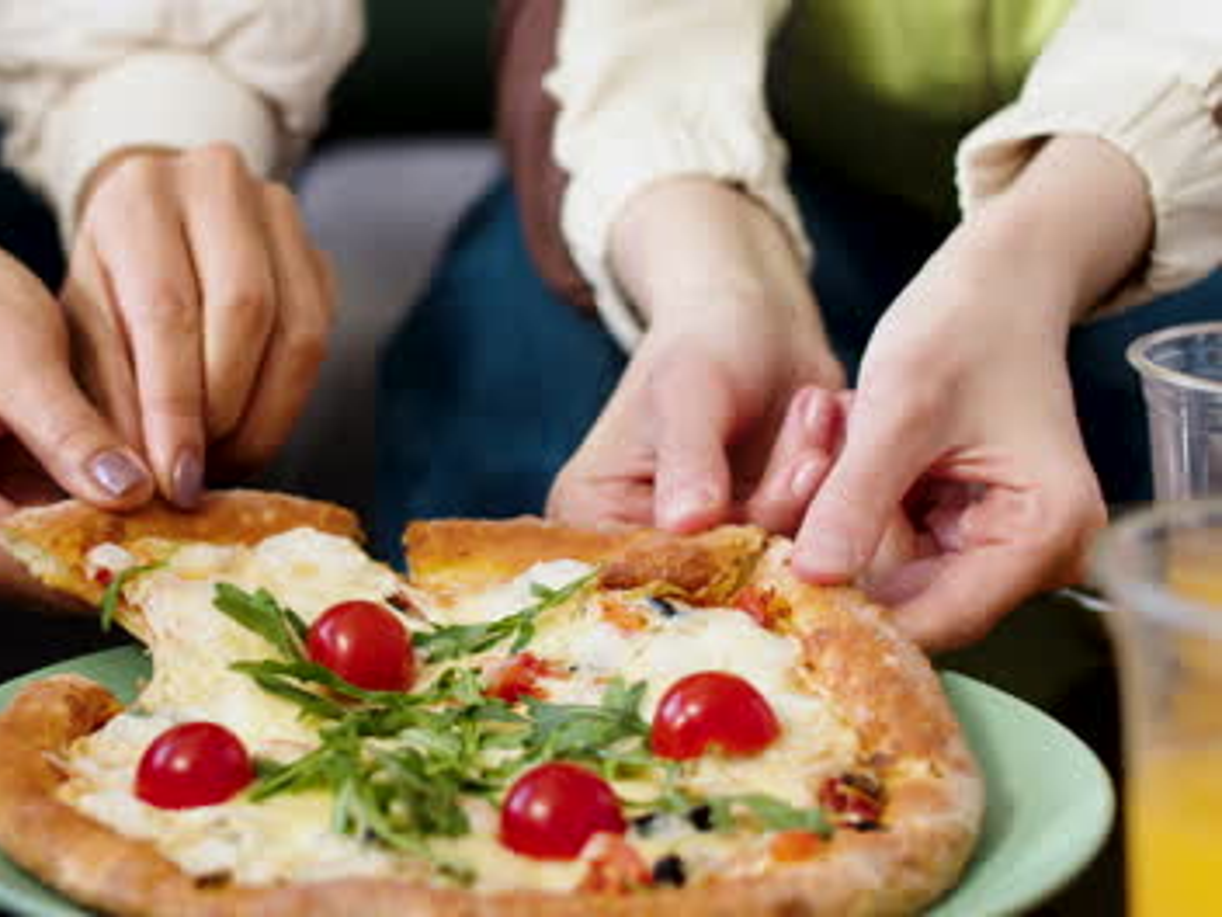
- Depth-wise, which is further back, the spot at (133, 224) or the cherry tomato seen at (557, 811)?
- Looks like the spot at (133, 224).
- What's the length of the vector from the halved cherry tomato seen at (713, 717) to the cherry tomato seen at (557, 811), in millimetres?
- I get 65 mm.
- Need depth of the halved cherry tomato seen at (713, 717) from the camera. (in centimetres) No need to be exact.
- Estimated at 80 cm.
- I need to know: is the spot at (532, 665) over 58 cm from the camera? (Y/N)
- Y
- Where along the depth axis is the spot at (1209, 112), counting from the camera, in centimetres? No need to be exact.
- Roughly 106 cm.
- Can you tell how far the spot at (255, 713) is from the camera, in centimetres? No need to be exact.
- Roughly 83 cm.
